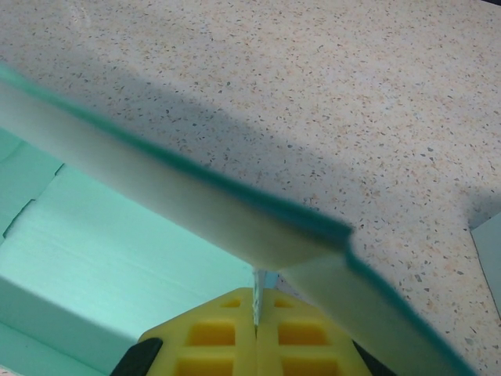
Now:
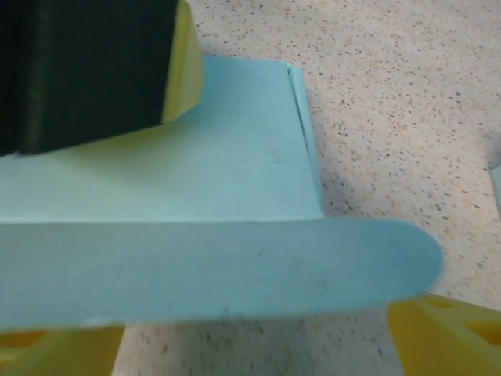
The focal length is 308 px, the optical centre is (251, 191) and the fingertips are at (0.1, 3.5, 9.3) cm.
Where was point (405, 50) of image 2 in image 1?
[373, 110]
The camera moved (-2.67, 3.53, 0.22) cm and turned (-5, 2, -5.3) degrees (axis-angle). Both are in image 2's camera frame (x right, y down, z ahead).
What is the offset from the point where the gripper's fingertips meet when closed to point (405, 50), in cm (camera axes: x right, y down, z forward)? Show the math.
In image 1: (373, 110)
Lens distortion: small
With the camera's turn undone = (373, 110) rotated by (5, -2, 5.3) degrees = (372, 93)
Shift in y = 93 - 50 = 43 px
Pixels from centre = 93 - 191 = -98 px
Depth = (focal length * move down - pixels from centre * move ahead) / shift = (308 * 3.53 - (-98) * 0.22) / 43 = (1087.24 - (-21.56)) / 43 = 1108.8 / 43 = 25.8 cm
Right of the camera: about 13.0 cm
Down from the camera: about -12.0 cm
From the fingertips = (right, down, depth) - fingertips = (13.0, -12.0, 25.8) - (0.1, 3.5, 9.3) = (12.9, -15.5, 16.5) cm
Would the fingertips close on that exact spot? no
